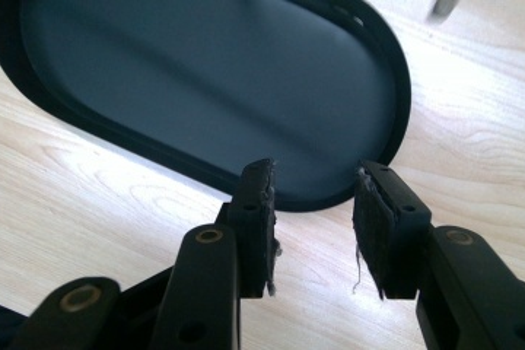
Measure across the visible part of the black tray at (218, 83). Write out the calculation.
Physical span ≈ 27.6 cm
Edge pixels: (40, 105), (409, 105)
Span in the image = 409 - 40 = 369 px
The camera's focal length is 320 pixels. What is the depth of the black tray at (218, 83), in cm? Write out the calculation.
Depth = focal length * physical span / span in the image = 320 * 27.6 / 369 = 23.9 cm
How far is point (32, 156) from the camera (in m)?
0.249
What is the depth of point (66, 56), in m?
0.239
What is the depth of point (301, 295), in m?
0.256
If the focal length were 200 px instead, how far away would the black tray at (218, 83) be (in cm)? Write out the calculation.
Depth = focal length * physical span / span in the image = 200 * 27.6 / 369 = 15.0 cm
